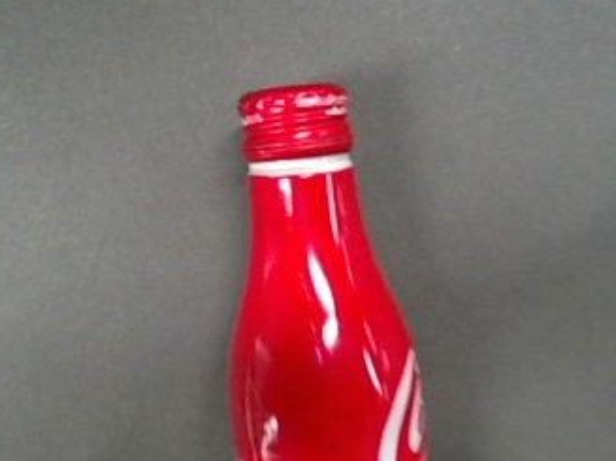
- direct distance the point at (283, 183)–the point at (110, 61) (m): 0.07
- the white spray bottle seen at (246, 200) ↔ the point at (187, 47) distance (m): Can't see any white spray bottle
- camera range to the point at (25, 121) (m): 0.21
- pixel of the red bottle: (323, 403)
